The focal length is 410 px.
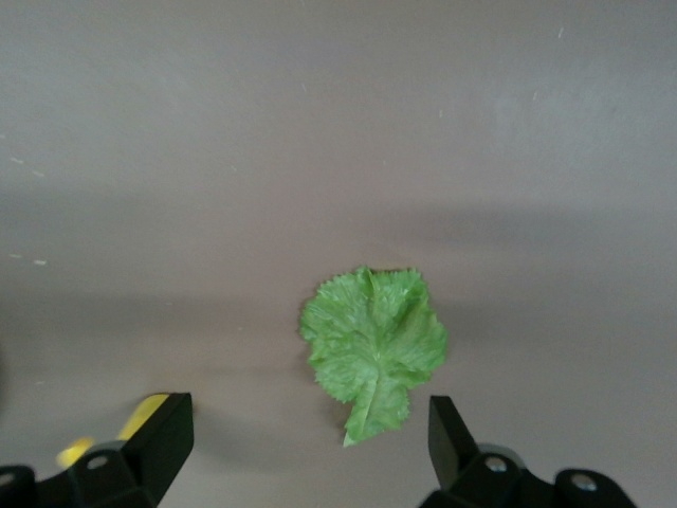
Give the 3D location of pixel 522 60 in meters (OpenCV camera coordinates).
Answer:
(0.134, -0.145, 0.301)

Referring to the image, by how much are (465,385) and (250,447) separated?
20.4 centimetres

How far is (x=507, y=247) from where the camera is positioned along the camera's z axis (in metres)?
0.338

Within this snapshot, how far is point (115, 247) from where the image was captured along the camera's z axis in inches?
12.48

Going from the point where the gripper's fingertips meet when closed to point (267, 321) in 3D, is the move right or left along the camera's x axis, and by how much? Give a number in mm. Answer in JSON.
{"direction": "left", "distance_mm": 51}

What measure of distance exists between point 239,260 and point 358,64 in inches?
6.82

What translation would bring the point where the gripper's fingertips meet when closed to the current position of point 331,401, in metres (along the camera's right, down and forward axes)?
(0.002, 0.071, 0.202)

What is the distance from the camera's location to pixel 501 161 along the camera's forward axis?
1.047ft

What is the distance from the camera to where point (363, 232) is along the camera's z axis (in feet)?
1.073

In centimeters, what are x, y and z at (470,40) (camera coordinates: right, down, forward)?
(9.4, -15.6, 29.5)

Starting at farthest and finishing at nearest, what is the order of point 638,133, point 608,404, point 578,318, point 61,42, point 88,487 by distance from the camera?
point 608,404
point 578,318
point 638,133
point 61,42
point 88,487

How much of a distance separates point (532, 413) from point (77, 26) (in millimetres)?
483

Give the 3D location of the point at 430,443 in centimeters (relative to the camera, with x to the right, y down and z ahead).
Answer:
(3.3, 7.0, 15.1)

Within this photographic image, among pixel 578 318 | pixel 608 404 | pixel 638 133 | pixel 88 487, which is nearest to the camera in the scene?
pixel 88 487

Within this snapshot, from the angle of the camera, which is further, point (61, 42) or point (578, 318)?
point (578, 318)

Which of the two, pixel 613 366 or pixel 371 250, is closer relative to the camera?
pixel 371 250

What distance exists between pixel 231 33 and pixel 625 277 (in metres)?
0.374

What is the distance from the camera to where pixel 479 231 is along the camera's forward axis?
0.333m

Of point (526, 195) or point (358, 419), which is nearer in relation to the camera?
point (526, 195)

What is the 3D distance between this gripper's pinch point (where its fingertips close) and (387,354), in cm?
18.3

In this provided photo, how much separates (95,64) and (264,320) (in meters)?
0.224

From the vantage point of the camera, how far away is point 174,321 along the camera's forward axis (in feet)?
1.102

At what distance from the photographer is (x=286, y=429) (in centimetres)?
37.0

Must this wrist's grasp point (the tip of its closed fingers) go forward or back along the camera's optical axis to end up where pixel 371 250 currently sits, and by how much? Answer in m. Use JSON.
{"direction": "forward", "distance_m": 0.168}

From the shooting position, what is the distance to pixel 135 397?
0.352m

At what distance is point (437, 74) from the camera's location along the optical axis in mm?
300

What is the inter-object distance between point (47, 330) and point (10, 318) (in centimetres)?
2.9
